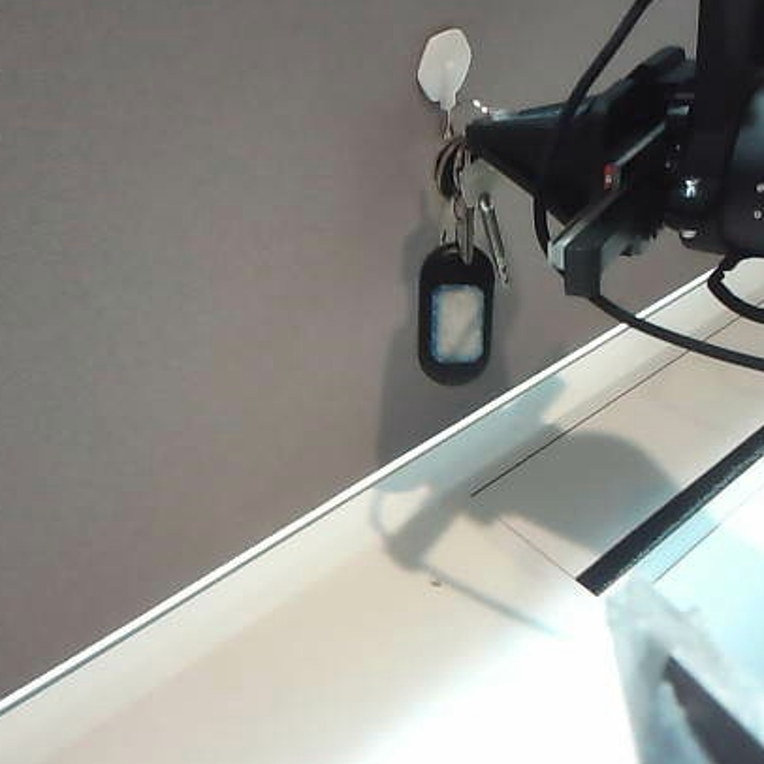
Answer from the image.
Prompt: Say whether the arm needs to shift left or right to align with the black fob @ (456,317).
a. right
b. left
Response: a

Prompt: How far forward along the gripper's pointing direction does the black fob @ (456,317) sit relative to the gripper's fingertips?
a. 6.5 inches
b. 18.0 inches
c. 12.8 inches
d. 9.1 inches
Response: c

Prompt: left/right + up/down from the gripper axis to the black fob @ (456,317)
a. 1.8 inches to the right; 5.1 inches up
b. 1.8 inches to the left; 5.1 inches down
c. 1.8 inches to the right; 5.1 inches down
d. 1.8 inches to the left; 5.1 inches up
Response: c

